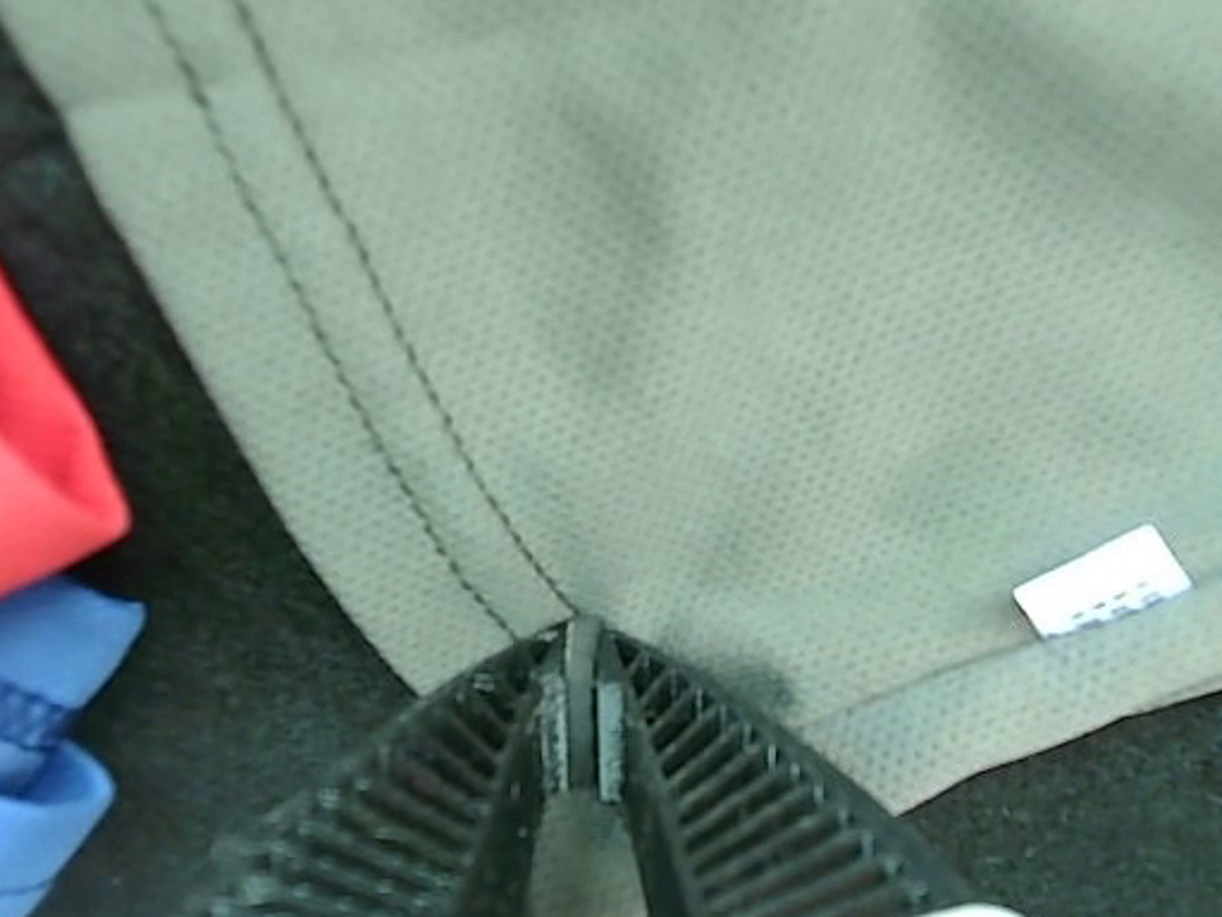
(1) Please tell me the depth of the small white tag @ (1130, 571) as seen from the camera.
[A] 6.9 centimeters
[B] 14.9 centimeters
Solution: [B]
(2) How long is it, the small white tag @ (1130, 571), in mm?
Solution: 22 millimeters.
